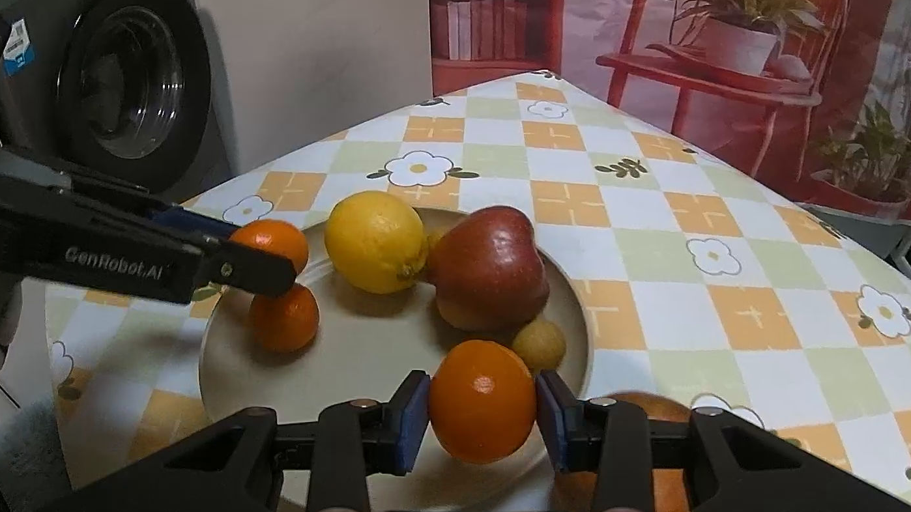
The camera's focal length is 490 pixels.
I need the width of the red apple near (x=487, y=274).
~5.1 centimetres.
Does the small yellow fruit near (x=375, y=239) fit in 12 centimetres of space side to side? Reply YES or NO.
YES.
How far apart are the washing machine near (x=103, y=71) and the small yellow fruit near (x=375, y=239) in real space, point to point?
~99.8 centimetres.
Distance, the red apple near (x=487, y=274) to the beige plate near (x=371, y=339)?
~7.6 centimetres.
What's the depth to the washing machine near (x=103, y=71)?
~75.3 centimetres.
